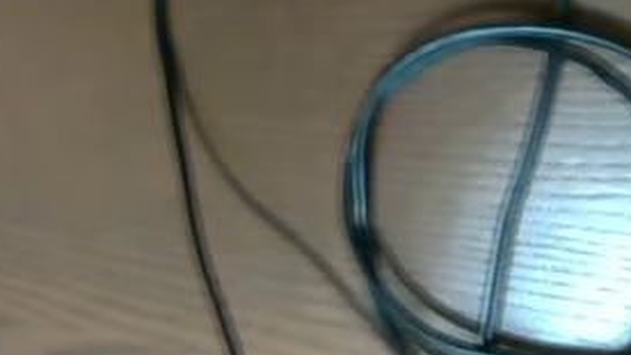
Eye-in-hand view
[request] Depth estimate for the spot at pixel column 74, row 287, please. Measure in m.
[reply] 0.368 m
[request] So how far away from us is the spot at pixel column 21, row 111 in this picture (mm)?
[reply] 354 mm
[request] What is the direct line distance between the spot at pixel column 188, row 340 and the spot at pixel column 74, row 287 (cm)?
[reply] 6.9 cm
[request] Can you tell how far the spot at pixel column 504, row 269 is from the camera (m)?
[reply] 0.232 m
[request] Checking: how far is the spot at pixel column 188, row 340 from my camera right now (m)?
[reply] 0.331 m
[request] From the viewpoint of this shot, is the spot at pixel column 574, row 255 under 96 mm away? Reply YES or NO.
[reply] NO
